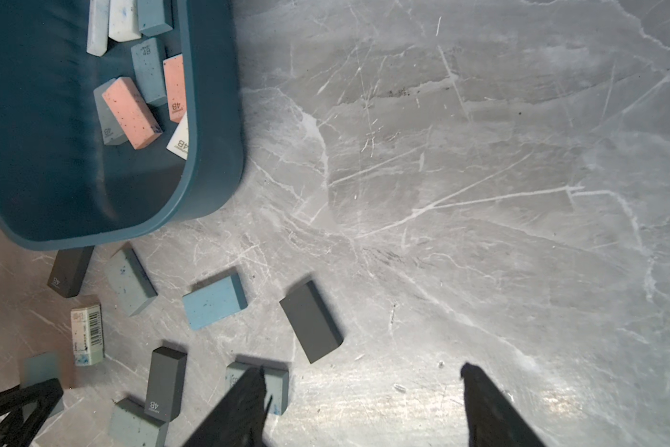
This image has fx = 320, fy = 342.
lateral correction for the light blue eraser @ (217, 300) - left
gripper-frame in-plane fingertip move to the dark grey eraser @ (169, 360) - 15 cm to the left, 12 cm down
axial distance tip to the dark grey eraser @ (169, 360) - 10 cm
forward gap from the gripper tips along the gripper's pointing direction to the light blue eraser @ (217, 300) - 11 cm
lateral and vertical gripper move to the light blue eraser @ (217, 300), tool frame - 11 cm to the left, 7 cm down
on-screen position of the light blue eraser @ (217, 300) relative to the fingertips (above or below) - above
